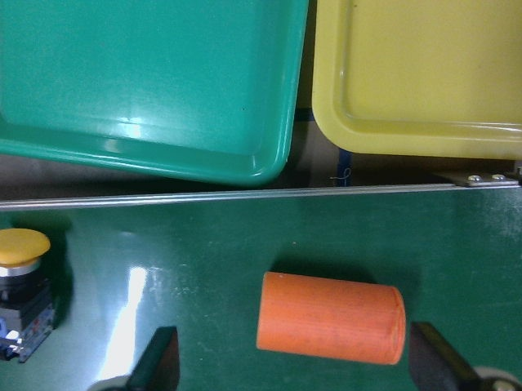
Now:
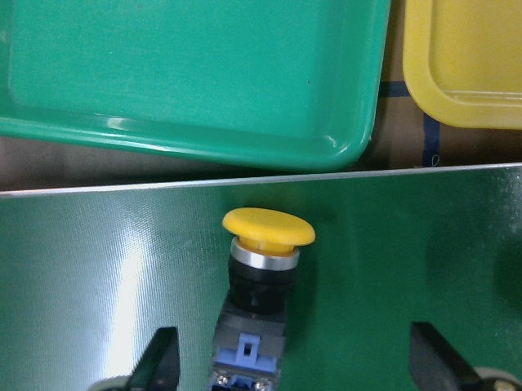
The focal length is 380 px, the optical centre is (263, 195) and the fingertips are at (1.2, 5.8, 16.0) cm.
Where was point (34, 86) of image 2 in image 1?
[22, 108]
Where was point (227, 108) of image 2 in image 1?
[178, 129]
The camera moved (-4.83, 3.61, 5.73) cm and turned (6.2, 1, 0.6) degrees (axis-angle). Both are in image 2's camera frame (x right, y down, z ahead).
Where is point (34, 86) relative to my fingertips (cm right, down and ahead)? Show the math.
Match in image 1: (22, 108)
Lens distortion: small
Without the rotation = (22, 108) rotated by (-6.2, -1, -0.6) degrees = (16, 152)
Disparity in y = 152 − 86 = 66 px
Pixels from centre = 152 − 195 = -43 px
Depth = (focal length × move down − pixels from centre × move ahead) ÷ disparity = (380 × 3.61 − (-43) × 5.73) ÷ 66 = (1371.8 − (-246.39)) ÷ 66 = 1618.19 ÷ 66 = 24.5 cm
Right of the camera = (x − centre x) × depth ÷ focal length = (34 − 263) × 24.5 ÷ 380 = -14.8 cm
Down from the camera = (y − centre y) × depth ÷ focal length = (86 − 195) × 24.5 ÷ 380 = -7.0 cm
From the fingertips = (right, down, depth) − fingertips = (-14.8, -7.0, 24.5) − (1.2, 5.8, 16.0) = (-16.0, -12.8, 8.5) cm
Between the fingers? no
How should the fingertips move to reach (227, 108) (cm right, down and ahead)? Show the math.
Match in image 1: (178, 129)
Lens distortion: small
Without the rotation = (178, 129) rotated by (-6.2, -1, -0.6) degrees = (172, 171)
Disparity in y = 171 − 108 = 63 px
Pixels from centre = 171 − 195 = -24 px
Depth = (focal length × move down − pixels from centre × move ahead) ÷ disparity = (380 × 3.61 − (-24) × 5.73) ÷ 63 = (1371.8 − (-137.52)) ÷ 63 = 1509.32 ÷ 63 = 24.0 cm
Right of the camera = (x − centre x) × depth ÷ focal length = (227 − 263) × 24.0 ÷ 380 = -2.3 cm
Down from the camera = (y − centre y) × depth ÷ focal length = (108 − 195) × 24.0 ÷ 380 = -5.5 cm
From the fingertips = (right, down, depth) − fingertips = (-2.3, -5.5, 24.0) − (1.2, 5.8, 16.0) = (-3.5, -11.3, 8.0) cm
Between the fingers? no
